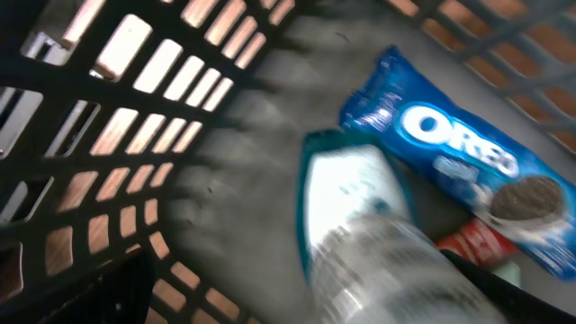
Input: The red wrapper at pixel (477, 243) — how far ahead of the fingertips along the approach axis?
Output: around 0.09 m
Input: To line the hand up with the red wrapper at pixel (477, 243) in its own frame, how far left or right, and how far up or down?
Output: right: 0.14 m, down: 0.07 m
